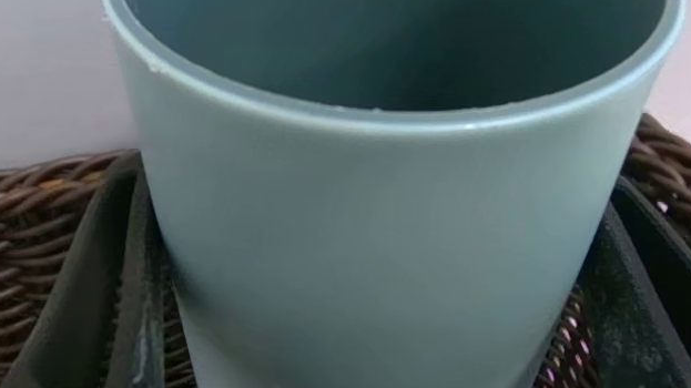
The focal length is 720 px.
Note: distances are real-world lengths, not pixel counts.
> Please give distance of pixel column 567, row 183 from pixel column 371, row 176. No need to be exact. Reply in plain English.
1 in or so.
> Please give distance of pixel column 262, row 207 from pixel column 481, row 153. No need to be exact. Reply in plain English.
1 in or so.
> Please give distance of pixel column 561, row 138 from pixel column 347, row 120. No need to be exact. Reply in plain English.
1 in or so.
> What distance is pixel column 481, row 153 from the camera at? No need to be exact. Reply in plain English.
Pixel column 481, row 153 sits about 3 in away.
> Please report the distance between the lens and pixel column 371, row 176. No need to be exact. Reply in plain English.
It's roughly 3 in from the lens.
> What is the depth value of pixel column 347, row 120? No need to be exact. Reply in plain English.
Maybe 3 in.
